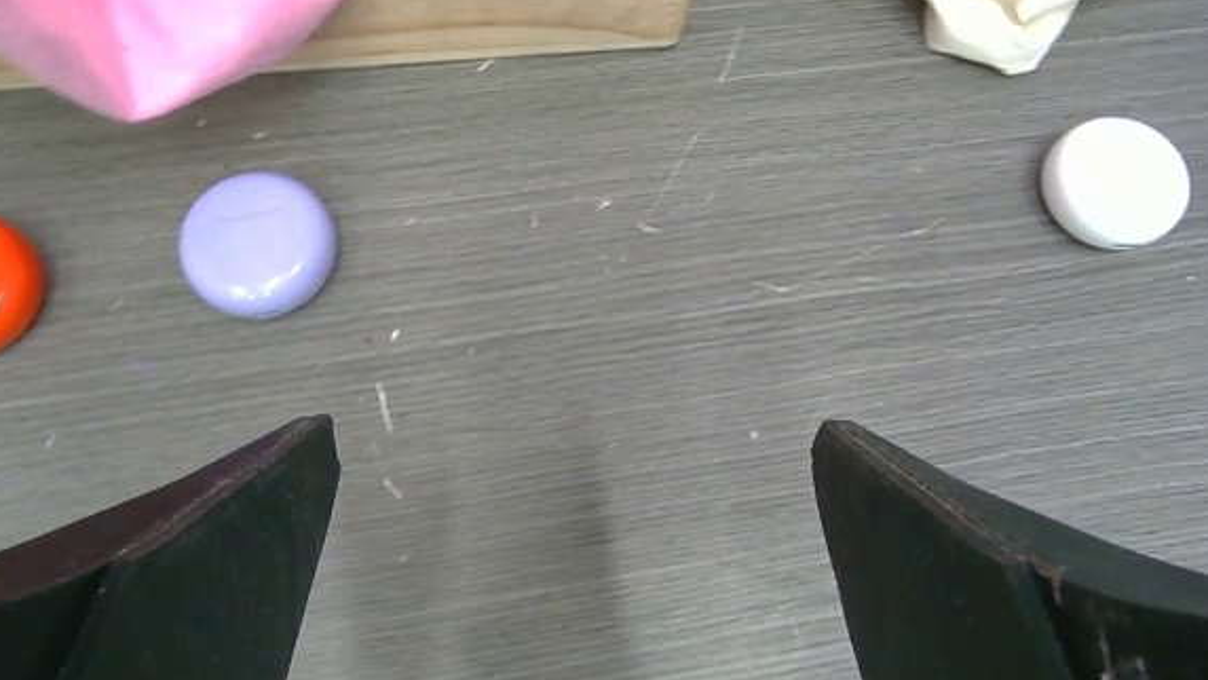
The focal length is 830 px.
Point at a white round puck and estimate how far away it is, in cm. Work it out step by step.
Position in the image: (1114, 176)
Endpoints: (1116, 119), (1116, 248)
Size in the image = 248 - 119 = 129 px
Actual size ≈ 4.8 cm
Depth = focal length * actual size / size in the image = 830 * 4.8 / 129 = 30.9 cm
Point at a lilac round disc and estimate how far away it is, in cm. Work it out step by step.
Position in the image: (260, 235)
Endpoints: (180, 246), (336, 246)
Size in the image = 336 - 180 = 156 px
Actual size ≈ 4.9 cm
Depth = focal length * actual size / size in the image = 830 * 4.9 / 156 = 26.1 cm
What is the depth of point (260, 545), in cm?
11.8
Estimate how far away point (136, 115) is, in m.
0.228
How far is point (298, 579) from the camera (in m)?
0.133
